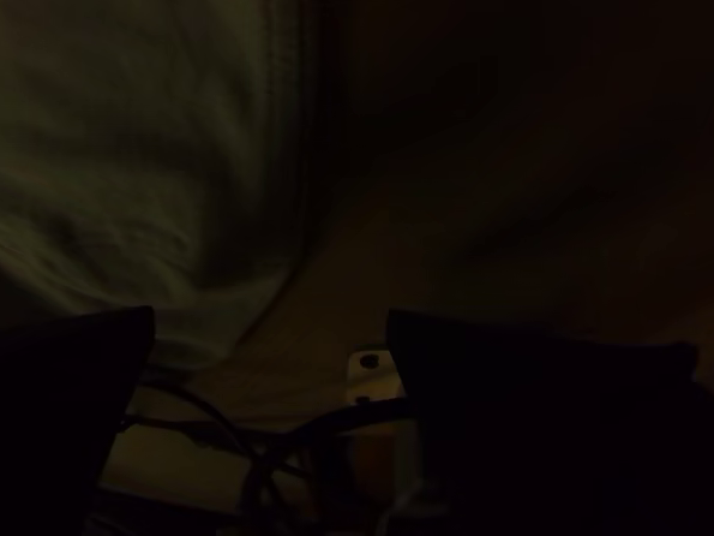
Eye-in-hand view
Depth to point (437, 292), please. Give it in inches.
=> 5.4
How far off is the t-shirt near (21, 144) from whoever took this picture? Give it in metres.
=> 0.086
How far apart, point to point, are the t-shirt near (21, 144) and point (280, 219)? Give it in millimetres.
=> 82
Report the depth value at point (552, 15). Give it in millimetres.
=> 72
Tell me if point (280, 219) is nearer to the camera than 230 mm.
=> yes
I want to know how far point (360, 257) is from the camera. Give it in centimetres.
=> 12.5
